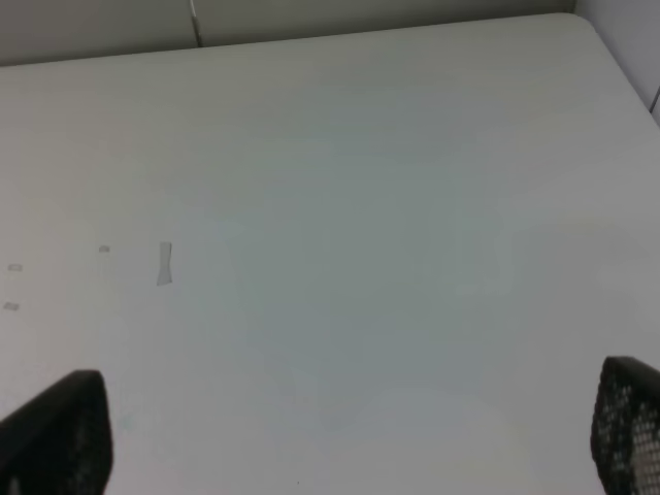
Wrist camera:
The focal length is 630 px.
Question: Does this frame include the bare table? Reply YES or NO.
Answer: YES.

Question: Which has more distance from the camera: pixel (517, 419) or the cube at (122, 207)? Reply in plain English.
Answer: I can't answer that: there isn't a cube in the photo.

